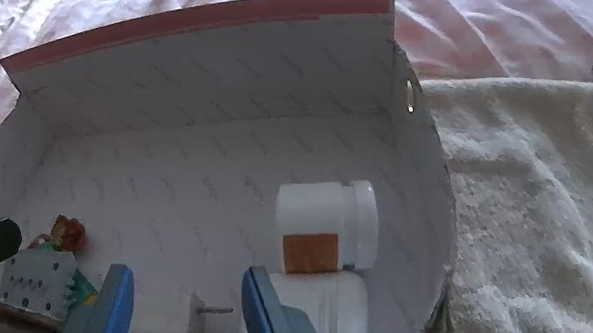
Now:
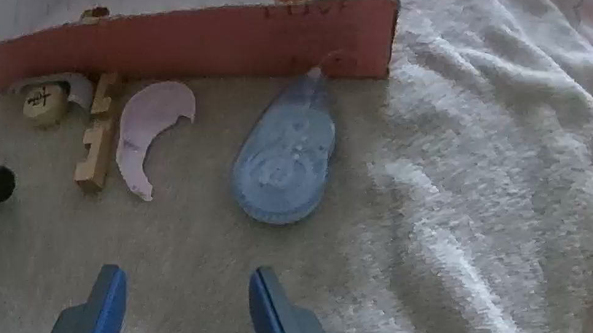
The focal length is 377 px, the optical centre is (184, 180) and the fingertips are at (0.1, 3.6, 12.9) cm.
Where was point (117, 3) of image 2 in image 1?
[97, 203]
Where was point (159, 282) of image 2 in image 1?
out of view
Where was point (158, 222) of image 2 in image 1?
out of view
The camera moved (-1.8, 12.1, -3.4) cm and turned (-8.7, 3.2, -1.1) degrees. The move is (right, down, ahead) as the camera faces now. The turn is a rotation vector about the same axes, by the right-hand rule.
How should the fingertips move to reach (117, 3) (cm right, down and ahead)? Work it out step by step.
Same point in image 1: (97, 203)
Lens distortion: too large to triangulate
Estimated depth ≈ 28.0 cm
Right of the camera ≈ -5.4 cm
Down from the camera ≈ -14.5 cm
From the fingertips = (right, down, depth) - fingertips = (-5.4, -14.5, 28.0) - (0.1, 3.6, 12.9) = (-5.5, -18.1, 15.1) cm
Would closing now pinch that exact spot? no
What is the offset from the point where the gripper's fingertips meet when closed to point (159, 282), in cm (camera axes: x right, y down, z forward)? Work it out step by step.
Same point in image 1: out of view, so can't triangulate
Estimated depth ≈ 15.3 cm
Right of the camera ≈ -1.0 cm
Down from the camera ≈ 4.3 cm
From the fingertips = (right, down, depth) - fingertips = (-1.0, 4.3, 15.3) - (0.1, 3.6, 12.9) = (-1.1, 0.7, 2.4) cm
Would closing now pinch that exact spot? no
